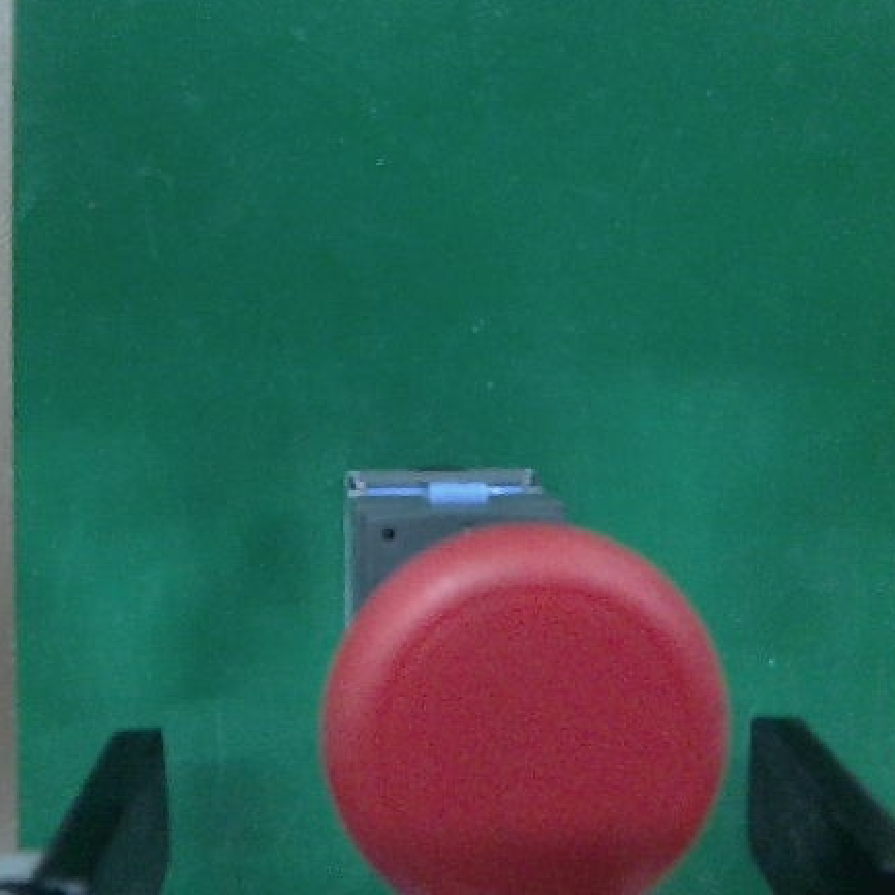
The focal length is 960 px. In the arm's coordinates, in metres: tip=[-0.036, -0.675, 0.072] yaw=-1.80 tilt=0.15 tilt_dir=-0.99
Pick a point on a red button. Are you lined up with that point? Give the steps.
Red button: at (526, 730)
Going straight down, the gripper lands at: (452, 747)
Offset right in the image ≈ 0.002 m
Offset up in the image ≈ 0.020 m
Image right, in the arm's axes = (cos(yaw), sin(yaw)) = (cos(-1.80), sin(-1.80)) = (-0.227, -0.974)
Image up, in the arm's axes = (-sin(yaw), cos(yaw)) = (0.974, -0.227)
Move = offset right · image right + offset up · image up = 0.002 · (-0.227, -0.974) + 0.020 · (0.974, -0.227) = (0.019, -0.006) m
Goal = tip + move = (-0.036, -0.675) + (0.019, -0.006) = (-0.017, -0.681) m
Distance to move = √(0.019² + (-0.006)²) = 0.01992 m
Lined up (within 0.02 m)? 0.01992 < 0.02, so yes
